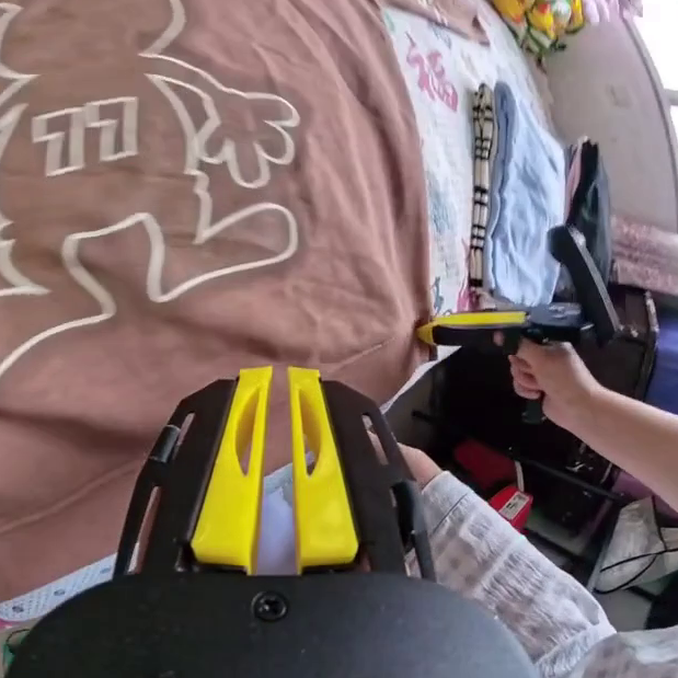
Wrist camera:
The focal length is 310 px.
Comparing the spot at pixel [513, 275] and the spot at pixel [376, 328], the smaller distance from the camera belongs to the spot at pixel [376, 328].
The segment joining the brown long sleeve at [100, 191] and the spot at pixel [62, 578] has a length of 256 millimeters.
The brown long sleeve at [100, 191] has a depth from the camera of 118 millimeters.
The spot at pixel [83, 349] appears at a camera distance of 125 millimeters.
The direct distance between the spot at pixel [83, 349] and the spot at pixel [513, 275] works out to 548 millimeters.
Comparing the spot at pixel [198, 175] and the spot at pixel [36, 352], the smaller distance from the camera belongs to the spot at pixel [36, 352].
